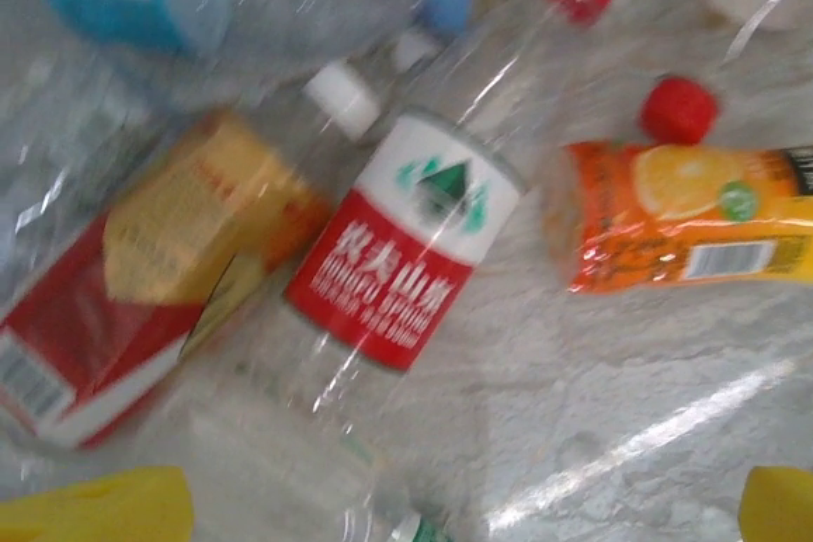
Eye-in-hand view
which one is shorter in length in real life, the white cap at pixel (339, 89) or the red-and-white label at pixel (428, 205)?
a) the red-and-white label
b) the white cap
b) the white cap
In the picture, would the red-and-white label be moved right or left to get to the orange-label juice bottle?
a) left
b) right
b) right
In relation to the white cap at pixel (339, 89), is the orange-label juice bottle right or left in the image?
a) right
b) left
a) right
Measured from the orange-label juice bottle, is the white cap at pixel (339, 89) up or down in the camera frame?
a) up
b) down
a) up
